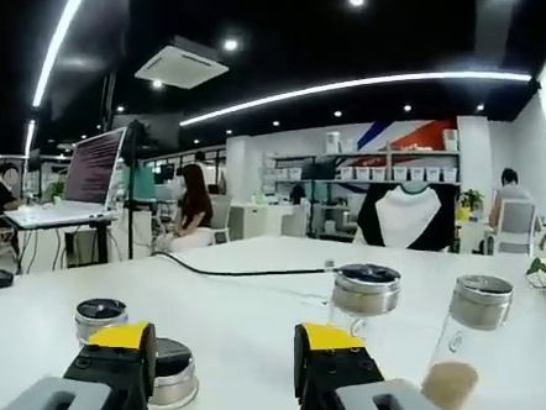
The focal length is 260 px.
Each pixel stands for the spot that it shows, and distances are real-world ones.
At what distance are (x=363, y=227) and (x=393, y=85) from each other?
3.992m

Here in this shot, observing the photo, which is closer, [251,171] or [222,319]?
[222,319]

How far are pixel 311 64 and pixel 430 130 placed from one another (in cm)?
262.8

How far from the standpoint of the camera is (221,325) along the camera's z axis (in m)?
0.323

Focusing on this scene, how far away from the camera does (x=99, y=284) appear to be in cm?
39.7

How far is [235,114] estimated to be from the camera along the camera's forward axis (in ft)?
16.866

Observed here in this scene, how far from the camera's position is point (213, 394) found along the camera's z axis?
18.3cm

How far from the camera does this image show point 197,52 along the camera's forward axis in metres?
2.548

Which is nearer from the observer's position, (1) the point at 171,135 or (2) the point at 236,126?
(1) the point at 171,135

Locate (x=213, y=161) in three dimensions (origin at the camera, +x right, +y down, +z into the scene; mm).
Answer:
(-1347, -1006, 5777)

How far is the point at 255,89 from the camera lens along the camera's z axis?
4236 mm

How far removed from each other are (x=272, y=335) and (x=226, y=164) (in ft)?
18.141

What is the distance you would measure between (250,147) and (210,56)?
10.112ft

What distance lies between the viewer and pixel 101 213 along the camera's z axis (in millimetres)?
549

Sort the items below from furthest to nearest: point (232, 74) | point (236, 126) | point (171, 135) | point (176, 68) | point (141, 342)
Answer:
1. point (236, 126)
2. point (232, 74)
3. point (176, 68)
4. point (171, 135)
5. point (141, 342)

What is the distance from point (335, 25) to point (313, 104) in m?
2.506

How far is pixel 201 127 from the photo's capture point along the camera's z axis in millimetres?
5474

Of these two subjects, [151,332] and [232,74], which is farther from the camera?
[232,74]

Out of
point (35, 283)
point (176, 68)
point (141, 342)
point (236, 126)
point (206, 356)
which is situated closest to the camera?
point (141, 342)

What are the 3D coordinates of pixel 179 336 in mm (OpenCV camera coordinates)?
(-109, 164, 277)

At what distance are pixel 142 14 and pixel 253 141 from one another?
3.992m

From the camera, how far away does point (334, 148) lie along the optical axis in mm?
5087

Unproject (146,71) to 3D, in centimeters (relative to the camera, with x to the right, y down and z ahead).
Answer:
(-149.8, -169.8, 265.6)
